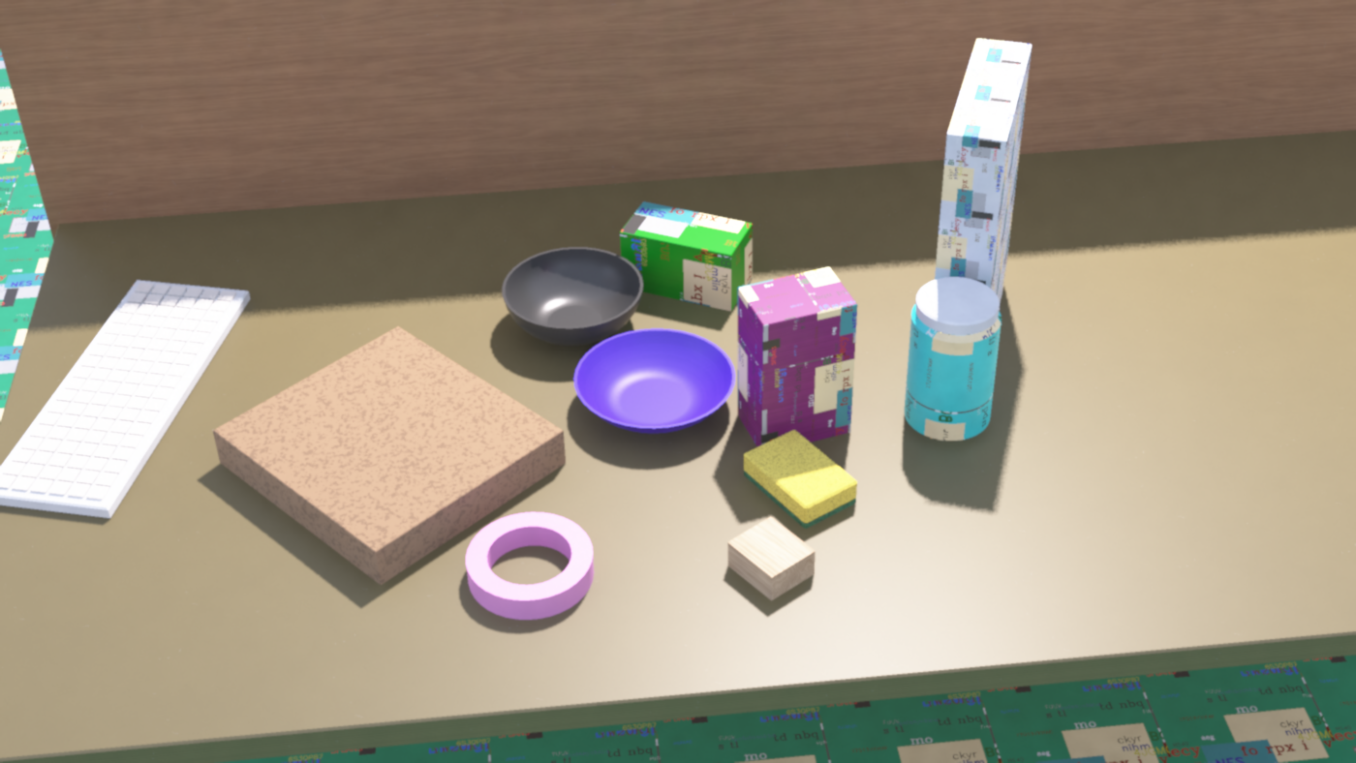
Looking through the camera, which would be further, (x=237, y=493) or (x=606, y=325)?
(x=606, y=325)

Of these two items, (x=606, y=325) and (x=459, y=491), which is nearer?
(x=459, y=491)

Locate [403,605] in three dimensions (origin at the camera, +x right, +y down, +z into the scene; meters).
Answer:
(-0.243, 0.199, 1.603)

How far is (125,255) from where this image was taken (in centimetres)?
204.8

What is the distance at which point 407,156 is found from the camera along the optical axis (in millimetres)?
2097

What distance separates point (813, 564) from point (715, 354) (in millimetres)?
302

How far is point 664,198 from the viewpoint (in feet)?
6.966

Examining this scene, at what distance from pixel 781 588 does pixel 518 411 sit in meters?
0.326

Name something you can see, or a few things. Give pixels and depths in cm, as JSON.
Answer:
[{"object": "box", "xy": [689, 255], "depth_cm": 191.8}]

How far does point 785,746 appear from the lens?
7.426 ft

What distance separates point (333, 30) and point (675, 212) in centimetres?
42.9

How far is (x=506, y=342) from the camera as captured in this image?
190.6cm

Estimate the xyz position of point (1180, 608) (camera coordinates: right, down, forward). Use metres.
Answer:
(0.440, 0.199, 1.583)

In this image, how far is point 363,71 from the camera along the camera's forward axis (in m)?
2.024

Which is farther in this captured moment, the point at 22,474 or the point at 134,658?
the point at 22,474

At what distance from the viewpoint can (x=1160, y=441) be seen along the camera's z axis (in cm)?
176.2

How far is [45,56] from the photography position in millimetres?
1972

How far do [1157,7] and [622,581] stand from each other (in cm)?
97.4
